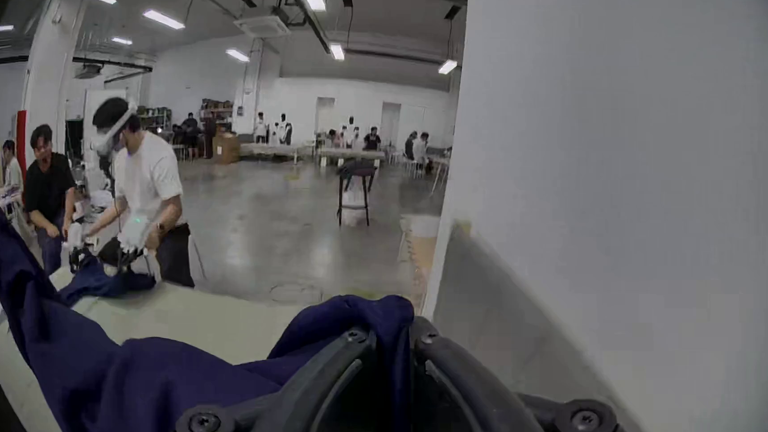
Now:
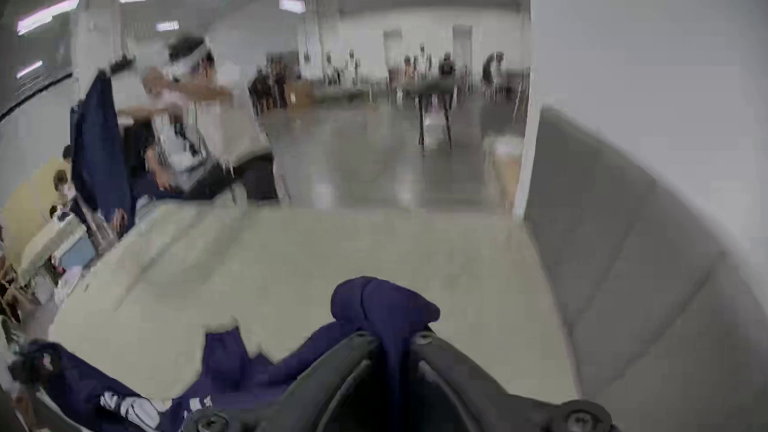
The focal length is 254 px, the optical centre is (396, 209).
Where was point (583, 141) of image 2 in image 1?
[488, 272]
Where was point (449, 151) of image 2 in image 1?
[366, 227]
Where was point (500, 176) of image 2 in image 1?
[414, 258]
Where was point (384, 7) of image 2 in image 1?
[322, 74]
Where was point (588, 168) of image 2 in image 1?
[490, 301]
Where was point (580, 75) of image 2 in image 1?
[495, 192]
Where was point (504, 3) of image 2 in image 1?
[435, 85]
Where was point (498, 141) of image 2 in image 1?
[415, 220]
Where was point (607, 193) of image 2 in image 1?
[506, 329]
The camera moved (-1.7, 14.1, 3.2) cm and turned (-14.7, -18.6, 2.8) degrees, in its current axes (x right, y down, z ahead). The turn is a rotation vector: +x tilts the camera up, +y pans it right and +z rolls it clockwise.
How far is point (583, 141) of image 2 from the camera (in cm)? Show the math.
Match in image 1: (488, 272)
Lens distortion: too large to triangulate
Depth by eye ~ 42.9 cm
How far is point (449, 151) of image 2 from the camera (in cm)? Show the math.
Match in image 1: (366, 227)
Lens distortion: small
With the camera's turn undone = (366, 227) rotated by (14.7, 18.6, -2.8) degrees = (449, 160)
Parallax in y = 160 - 151 = 9 px, too small to triangulate
Depth by eye ~ 292.7 cm
